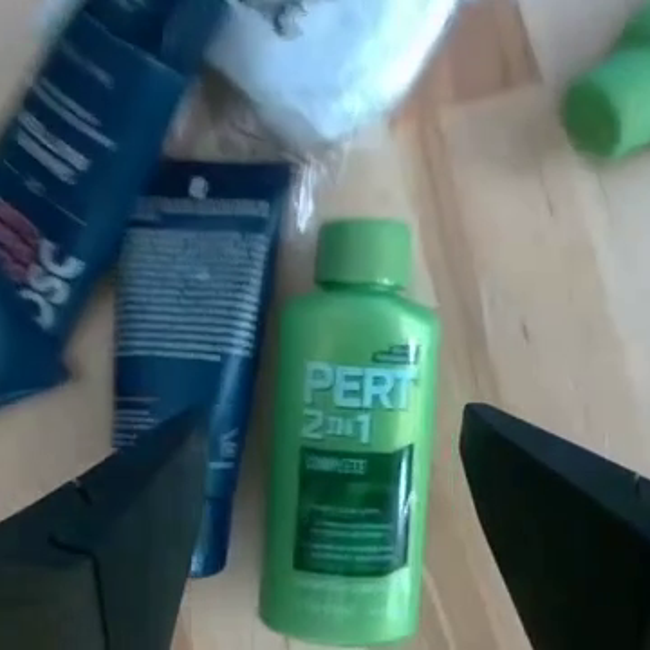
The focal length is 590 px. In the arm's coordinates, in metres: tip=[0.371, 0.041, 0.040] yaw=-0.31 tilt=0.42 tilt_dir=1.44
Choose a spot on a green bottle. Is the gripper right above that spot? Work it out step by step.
Green bottle: at (354, 425)
Spot straight below the gripper: (344, 414)
Gap right in the image ≈ 0.003 m
Gap up in the image ≈ -0.002 m
Image right, in the arm's axes = (cos(yaw), sin(yaw)) = (cos(-0.31), sin(-0.31)) = (0.952, -0.305)
Image up, in the arm's axes = (-sin(yaw), cos(yaw)) = (0.305, 0.952)
Move = gap right × image right + gap up × image up = 0.003 × (0.952, -0.305) + (-0.002) × (0.305, 0.952) = (0.002, -0.003) m
New position = tip + move = (0.371, 0.041) + (0.002, -0.003) = (0.373, 0.038) m
Length of the move = √(0.002² + (-0.003)²) = 0.004 m
Lined up (within 0.02 m)? 0.004 < 0.02, so yes
